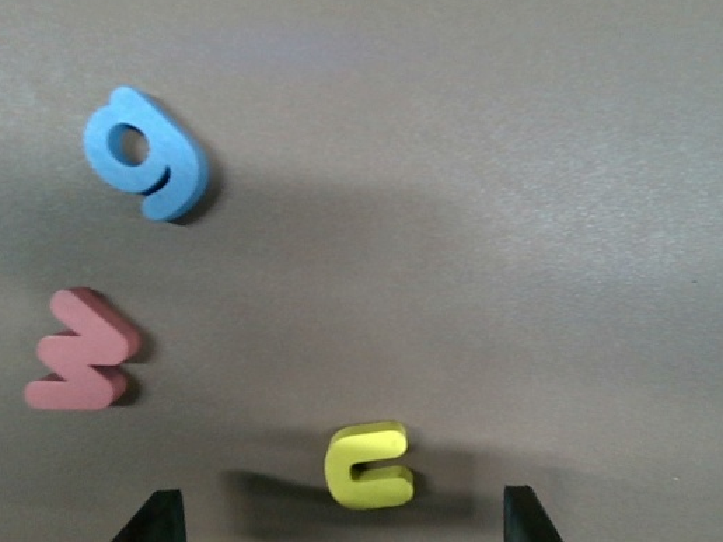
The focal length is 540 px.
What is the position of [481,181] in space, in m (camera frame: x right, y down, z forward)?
(0.033, -0.025, 0.149)

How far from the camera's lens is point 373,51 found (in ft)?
0.483

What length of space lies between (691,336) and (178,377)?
0.149 metres

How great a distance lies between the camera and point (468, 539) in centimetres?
16.0

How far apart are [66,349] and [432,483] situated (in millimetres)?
112

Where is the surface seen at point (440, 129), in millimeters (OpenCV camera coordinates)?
(22, -38, 148)

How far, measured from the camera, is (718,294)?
0.490 ft

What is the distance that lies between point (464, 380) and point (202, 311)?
0.078 m

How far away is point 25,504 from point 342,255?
124 mm

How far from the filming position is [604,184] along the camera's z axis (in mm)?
148

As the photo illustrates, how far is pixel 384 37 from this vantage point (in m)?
0.147

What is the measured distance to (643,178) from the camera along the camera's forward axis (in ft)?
0.483

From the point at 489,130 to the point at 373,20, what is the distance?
0.043 m

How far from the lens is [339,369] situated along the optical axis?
6.16 inches

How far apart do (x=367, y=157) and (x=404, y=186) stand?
0.013 m

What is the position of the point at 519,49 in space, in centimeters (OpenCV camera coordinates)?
(4.2, -5.9, 14.5)

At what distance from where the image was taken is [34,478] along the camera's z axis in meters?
0.164

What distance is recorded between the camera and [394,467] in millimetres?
157
